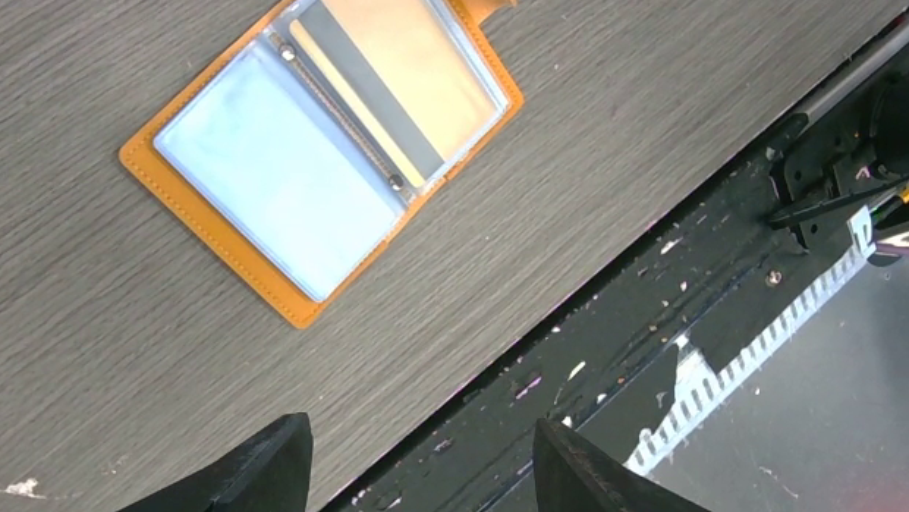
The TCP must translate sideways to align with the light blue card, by 6.8 centimetres to the left.
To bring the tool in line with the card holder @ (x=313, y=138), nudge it left.
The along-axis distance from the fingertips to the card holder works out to 15.9 centimetres.
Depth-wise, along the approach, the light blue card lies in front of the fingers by 15.0 centimetres.
